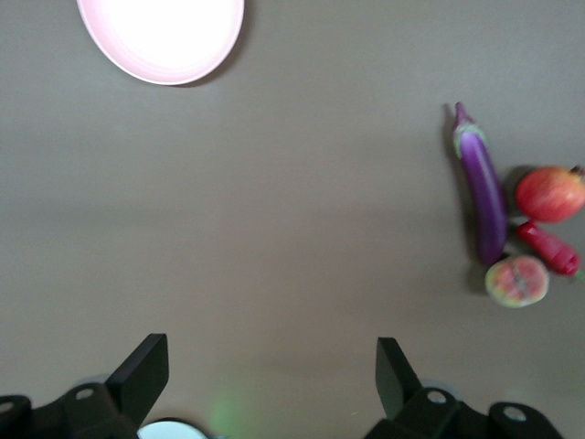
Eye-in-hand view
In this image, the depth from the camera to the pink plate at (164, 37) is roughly 447 millimetres.
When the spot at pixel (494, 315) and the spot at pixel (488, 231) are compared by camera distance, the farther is the spot at pixel (494, 315).
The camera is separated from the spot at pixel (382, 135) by 496 millimetres.
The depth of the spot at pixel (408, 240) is 546 millimetres.
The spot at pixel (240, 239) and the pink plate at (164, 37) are 289 millimetres apart.
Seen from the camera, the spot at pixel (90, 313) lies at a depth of 581 millimetres.
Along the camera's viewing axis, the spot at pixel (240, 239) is 542 millimetres out.
